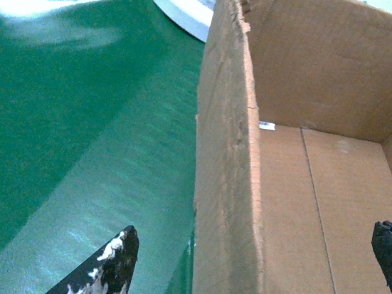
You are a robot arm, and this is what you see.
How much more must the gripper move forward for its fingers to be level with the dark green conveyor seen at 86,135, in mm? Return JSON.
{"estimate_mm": 244}
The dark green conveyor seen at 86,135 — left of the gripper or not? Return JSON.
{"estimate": true}
